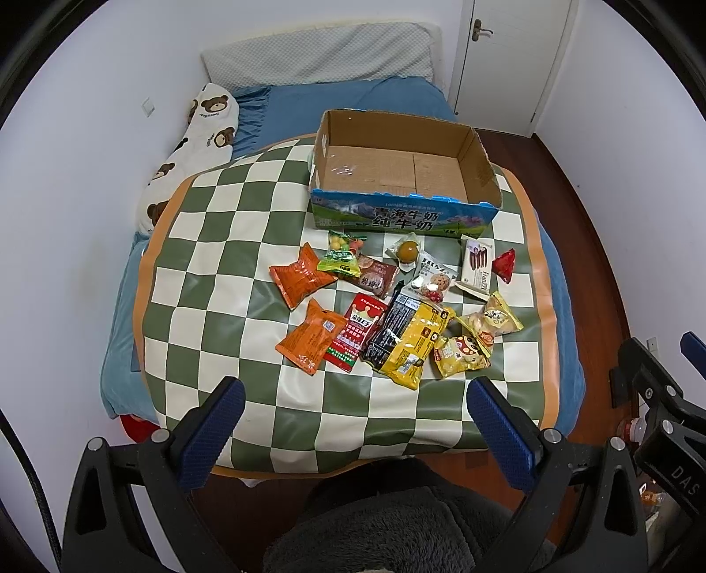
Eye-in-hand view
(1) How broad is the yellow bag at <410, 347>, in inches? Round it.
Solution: 4 inches
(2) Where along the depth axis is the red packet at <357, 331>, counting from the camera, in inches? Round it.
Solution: 18 inches
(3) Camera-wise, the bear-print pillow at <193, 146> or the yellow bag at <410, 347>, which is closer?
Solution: the yellow bag
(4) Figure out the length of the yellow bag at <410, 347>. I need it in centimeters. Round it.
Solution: 14 centimeters
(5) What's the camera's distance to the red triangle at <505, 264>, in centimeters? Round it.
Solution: 47 centimeters
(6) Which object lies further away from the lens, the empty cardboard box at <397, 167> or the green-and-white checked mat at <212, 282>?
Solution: the empty cardboard box
